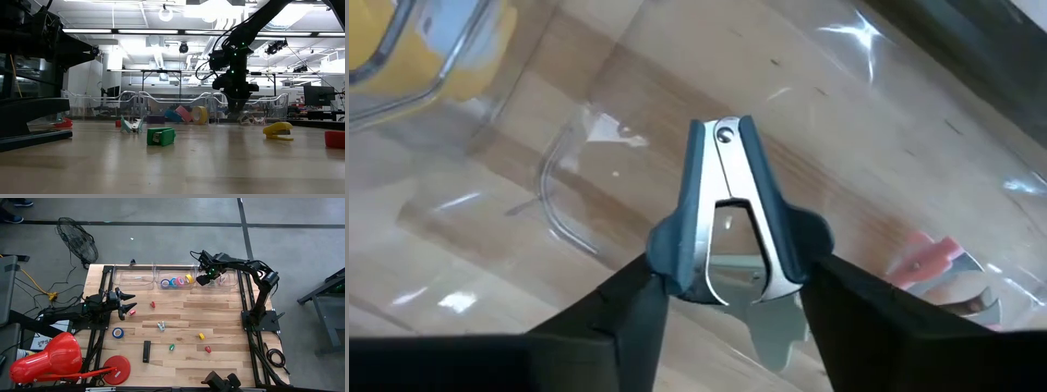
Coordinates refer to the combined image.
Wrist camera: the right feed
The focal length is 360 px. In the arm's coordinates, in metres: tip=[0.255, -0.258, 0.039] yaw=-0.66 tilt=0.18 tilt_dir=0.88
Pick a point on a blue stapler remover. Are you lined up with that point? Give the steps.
Blue stapler remover: at (730, 218)
Going straight down, the gripper lands at: (737, 258)
Gap right in the image: about -0.003 m
Gap up in the image: about 0.015 m
Image right, in the arm's axes = (cos(yaw), sin(yaw)) = (cos(-0.66), sin(-0.66)) = (0.790, -0.613)
Image up, in the arm's axes = (-sin(yaw), cos(yaw)) = (0.613, 0.790)
Move = gap right * image right + gap up * image up = -0.003 * (0.790, -0.613) + 0.015 * (0.613, 0.790) = (0.007, 0.014) m
Goal = tip + move = (0.255, -0.258) + (0.007, 0.014) = (0.262, -0.244) m
Distance to move = sqrt(0.007^2 + 0.014^2) = 0.016 m
Lined up (within 0.02 m)? 0.016 < 0.02, so yes
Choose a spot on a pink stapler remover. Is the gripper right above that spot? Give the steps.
Pink stapler remover: at (939, 261)
Going straight down, the gripper lands at: (737, 258)
Gap right in the image: about 0.092 m
Gap up in the image: about -0.017 m
Image right, in the arm's axes = (cos(yaw), sin(yaw)) = (cos(-0.66), sin(-0.66)) = (0.790, -0.613)
Image up, in the arm's axes = (-sin(yaw), cos(yaw)) = (0.613, 0.790)
Move = gap right * image right + gap up * image up = 0.092 * (0.790, -0.613) + (-0.017) * (0.613, 0.790) = (0.062, -0.070) m
Goal = tip + move = (0.255, -0.258) + (0.062, -0.070) = (0.317, -0.328) m
Distance to move = sqrt(0.062^2 + (-0.070)^2) = 0.094 m
Lined up (within 0.02 m)? 0.094 >= 0.02, so no
